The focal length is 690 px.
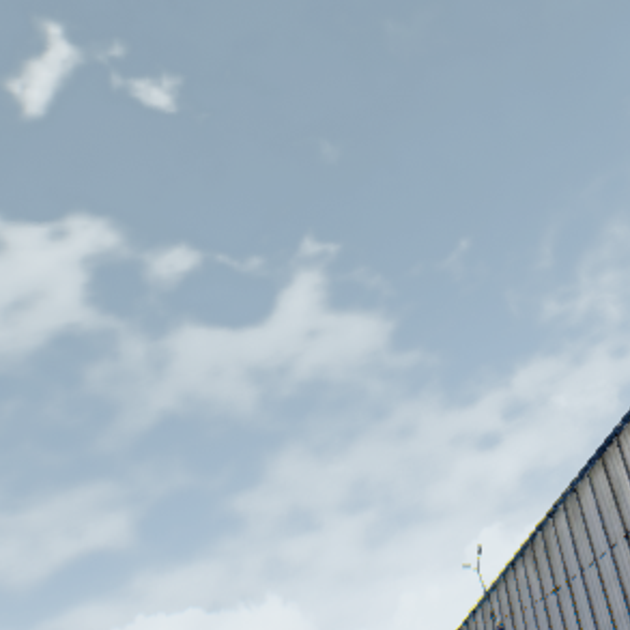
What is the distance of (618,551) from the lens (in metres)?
27.2

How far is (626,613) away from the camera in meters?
26.7

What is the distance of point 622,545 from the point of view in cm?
2687

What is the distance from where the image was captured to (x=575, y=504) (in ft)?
101

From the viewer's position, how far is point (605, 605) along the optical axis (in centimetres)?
2826

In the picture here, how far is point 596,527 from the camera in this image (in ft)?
94.6
